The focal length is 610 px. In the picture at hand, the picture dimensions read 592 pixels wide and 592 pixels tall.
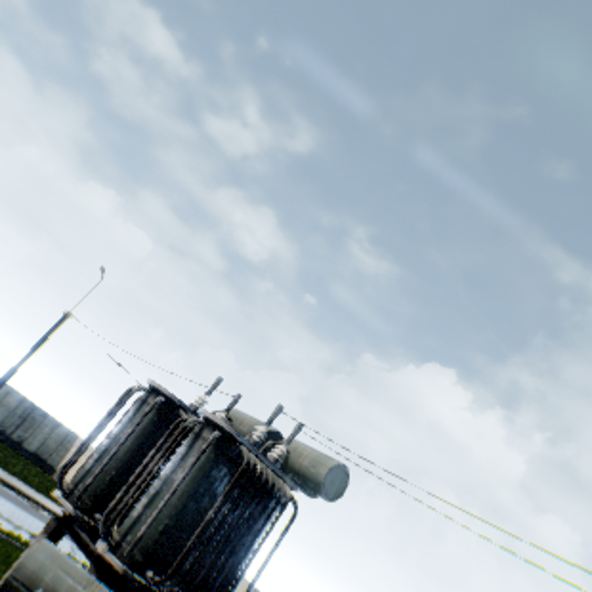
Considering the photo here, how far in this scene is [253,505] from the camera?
503 inches

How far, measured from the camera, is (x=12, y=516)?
106ft

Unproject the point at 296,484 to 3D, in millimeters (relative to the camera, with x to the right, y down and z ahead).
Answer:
(95, 3886, 13776)

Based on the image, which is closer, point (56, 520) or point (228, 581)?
point (228, 581)

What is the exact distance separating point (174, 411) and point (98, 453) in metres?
1.71

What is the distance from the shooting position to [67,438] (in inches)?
2105

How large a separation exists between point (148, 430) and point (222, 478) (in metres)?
2.50

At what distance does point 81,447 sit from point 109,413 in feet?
2.83

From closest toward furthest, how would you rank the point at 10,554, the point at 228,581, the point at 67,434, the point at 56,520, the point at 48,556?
the point at 48,556
the point at 228,581
the point at 56,520
the point at 10,554
the point at 67,434

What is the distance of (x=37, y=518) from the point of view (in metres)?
35.9

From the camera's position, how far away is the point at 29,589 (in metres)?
8.40

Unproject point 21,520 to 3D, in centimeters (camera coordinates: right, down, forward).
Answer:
(-1314, 1056, 3296)

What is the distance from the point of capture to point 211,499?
12137 millimetres

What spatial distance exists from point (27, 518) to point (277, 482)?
2646 centimetres

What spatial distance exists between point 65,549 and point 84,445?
23567 millimetres

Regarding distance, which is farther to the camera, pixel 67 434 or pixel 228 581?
pixel 67 434

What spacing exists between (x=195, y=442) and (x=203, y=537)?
5.38 feet

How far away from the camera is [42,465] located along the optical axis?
52.6 m

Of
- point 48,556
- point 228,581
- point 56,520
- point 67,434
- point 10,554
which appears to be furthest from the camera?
point 67,434

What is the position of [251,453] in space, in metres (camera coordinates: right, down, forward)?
(-0.78, 2.87, 12.23)

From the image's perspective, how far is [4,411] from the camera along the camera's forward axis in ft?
165

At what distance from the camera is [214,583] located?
1182 centimetres
